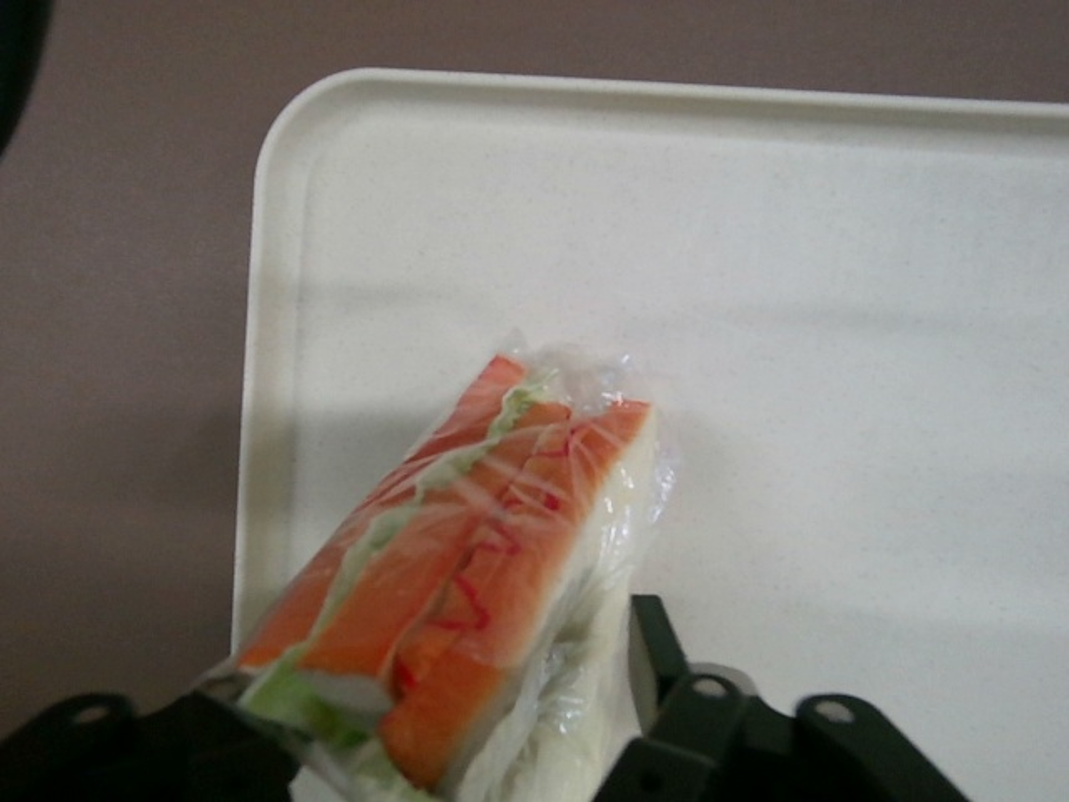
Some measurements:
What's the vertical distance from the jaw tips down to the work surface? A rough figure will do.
4 centimetres

